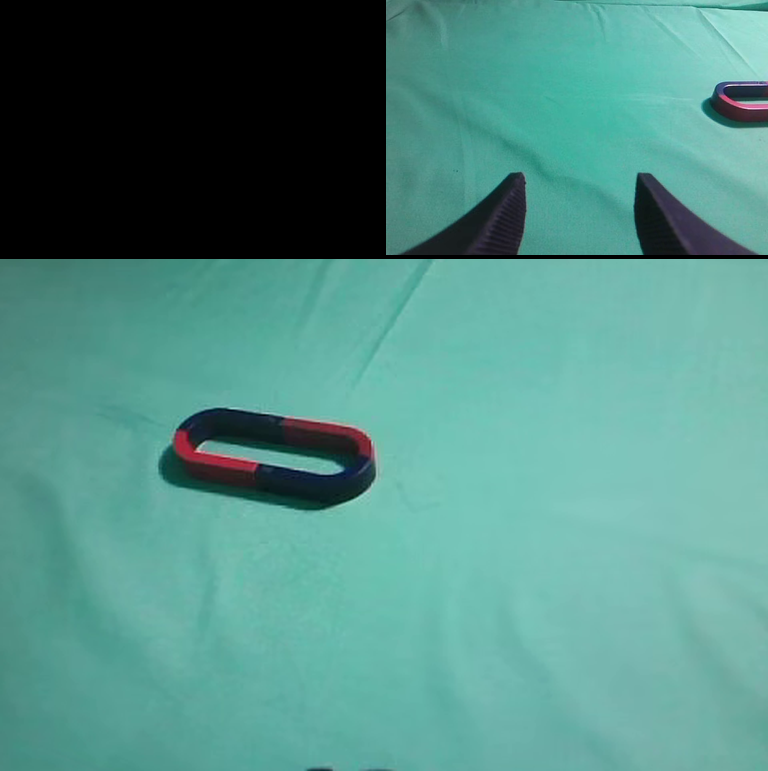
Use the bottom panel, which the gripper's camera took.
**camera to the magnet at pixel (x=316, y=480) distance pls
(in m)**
approximately 0.545 m

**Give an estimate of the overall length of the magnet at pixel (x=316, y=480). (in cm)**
approximately 14.9 cm

